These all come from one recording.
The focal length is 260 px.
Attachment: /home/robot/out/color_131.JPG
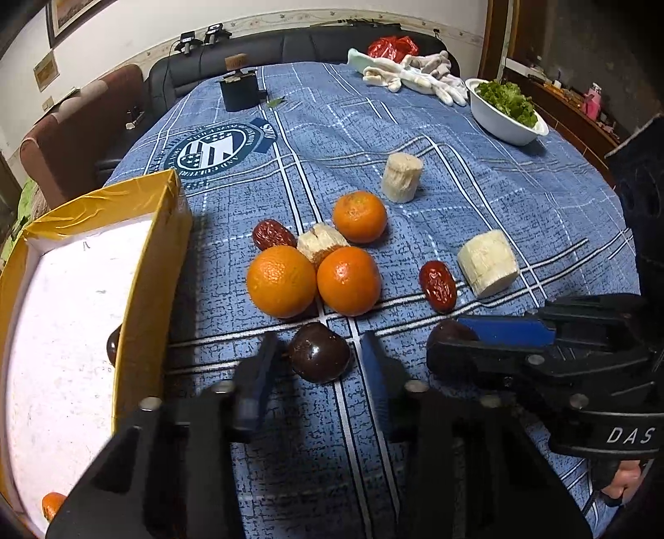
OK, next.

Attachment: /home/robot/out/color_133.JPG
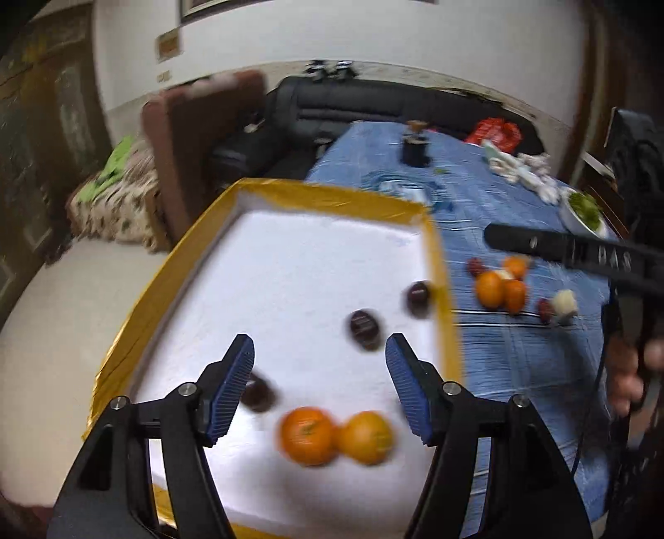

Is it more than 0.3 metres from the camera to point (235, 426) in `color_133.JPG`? no
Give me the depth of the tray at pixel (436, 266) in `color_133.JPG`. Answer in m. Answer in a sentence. The tray at pixel (436, 266) in `color_133.JPG` sits about 0.209 metres away.
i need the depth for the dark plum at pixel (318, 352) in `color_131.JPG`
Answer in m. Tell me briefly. Close to 0.106 metres.
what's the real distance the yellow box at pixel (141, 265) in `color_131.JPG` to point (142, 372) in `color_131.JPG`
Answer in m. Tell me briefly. ~0.050 metres
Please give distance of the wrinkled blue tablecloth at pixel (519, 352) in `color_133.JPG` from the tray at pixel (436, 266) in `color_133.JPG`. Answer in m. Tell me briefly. roughly 0.127 metres
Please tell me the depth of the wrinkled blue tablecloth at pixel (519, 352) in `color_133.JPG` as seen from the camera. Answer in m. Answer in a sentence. I'd say 0.184 metres.
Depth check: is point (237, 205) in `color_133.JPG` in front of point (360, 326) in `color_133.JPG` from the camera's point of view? no
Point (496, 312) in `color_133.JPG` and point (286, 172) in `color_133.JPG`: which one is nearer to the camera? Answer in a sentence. I'd say point (496, 312) in `color_133.JPG`.
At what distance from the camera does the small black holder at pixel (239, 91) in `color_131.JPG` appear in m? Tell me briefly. Close to 0.296 metres.
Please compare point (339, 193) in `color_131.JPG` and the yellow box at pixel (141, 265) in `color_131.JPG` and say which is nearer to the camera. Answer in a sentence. It's the yellow box at pixel (141, 265) in `color_131.JPG`.
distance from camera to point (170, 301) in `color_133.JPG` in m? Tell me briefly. Somewhere near 0.196 metres.
